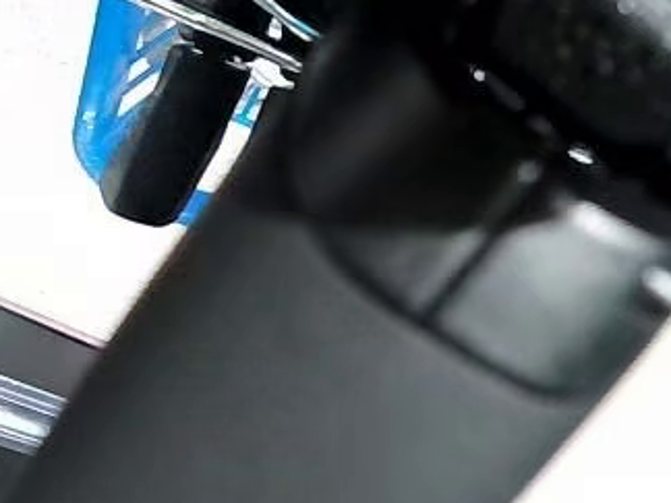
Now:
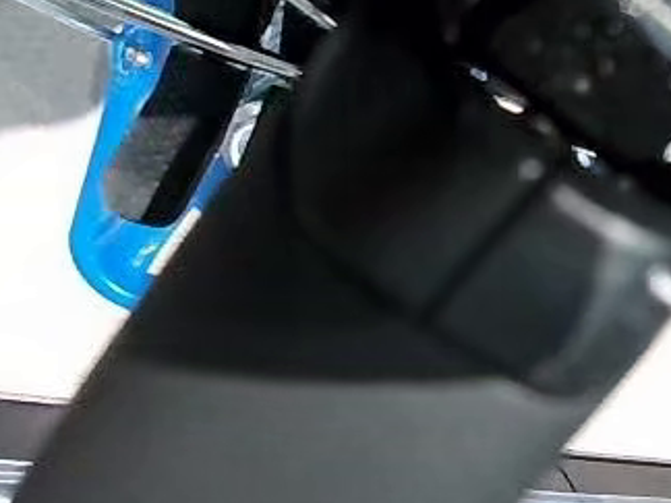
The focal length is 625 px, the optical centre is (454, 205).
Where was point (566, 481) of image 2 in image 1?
hidden
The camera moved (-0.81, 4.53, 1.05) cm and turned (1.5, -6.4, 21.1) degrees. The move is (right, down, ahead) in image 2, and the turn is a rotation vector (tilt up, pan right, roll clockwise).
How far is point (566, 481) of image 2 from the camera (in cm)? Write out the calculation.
Same point in image 1: hidden, so can't triangulate
Depth ≈ 79.6 cm
